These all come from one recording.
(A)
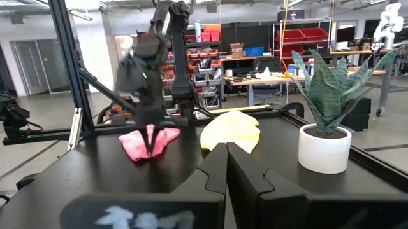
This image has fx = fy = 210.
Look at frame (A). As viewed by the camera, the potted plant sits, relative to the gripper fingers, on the right.
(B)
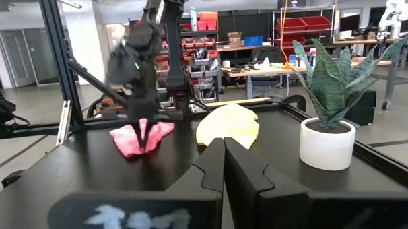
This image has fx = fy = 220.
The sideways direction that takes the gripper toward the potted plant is right.
